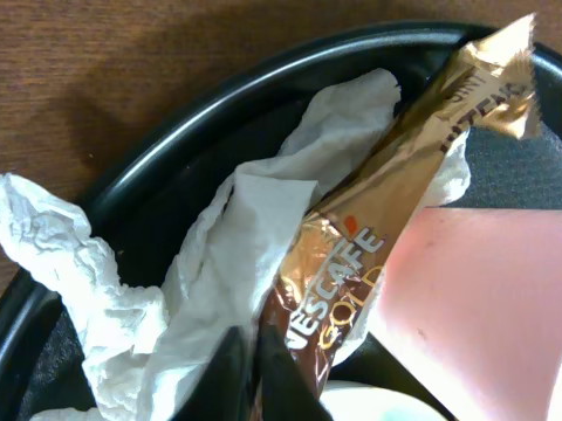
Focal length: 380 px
In the eye-in-hand camera, the up/down gap between the gripper's aim and the round black tray near [230, 129] is 4.1 cm up.
In the eye-in-hand camera, the up/down gap between the gripper's aim and the snack wrapper near [480, 95] is 5.2 cm up.
Measured sideways from the fingers, the position of the snack wrapper near [480, 95] is 7.6 cm right.
Laterally, the round black tray near [230, 129] lies away from the gripper tips by 0.8 cm left.
Looking down the gripper's axis, the fingertips are behind the round black tray near [230, 129] by 5.6 cm.
The fingertips would draw level with the snack wrapper near [480, 95] after a forward move of 6.0 cm.
